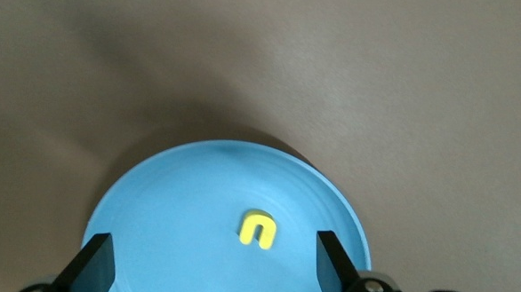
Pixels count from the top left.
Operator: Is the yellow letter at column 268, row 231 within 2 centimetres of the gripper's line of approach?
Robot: No.
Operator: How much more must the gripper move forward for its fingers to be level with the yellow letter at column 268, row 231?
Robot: About 2.8 inches.
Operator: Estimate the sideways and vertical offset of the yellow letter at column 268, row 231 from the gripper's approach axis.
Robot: Right 1.3 inches, down 1.3 inches.
